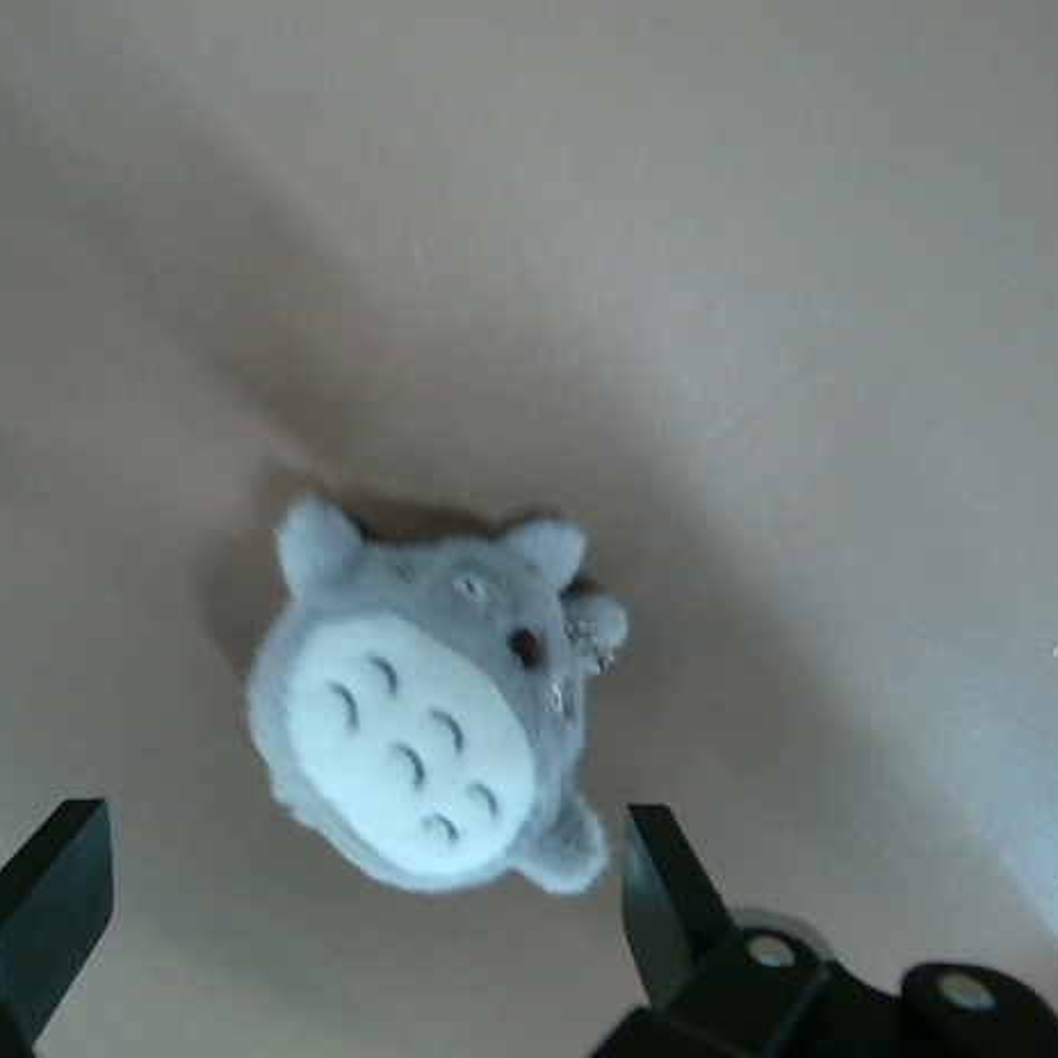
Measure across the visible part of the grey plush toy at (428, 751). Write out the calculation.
Actual span ≈ 9.5 cm
Edge pixels: (417, 890), (447, 538)
Span in pixels = √((447 − 417)² + (890 − 538)²) = 353 px
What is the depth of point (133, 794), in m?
0.282
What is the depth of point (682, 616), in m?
0.278
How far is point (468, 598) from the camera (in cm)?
22.2
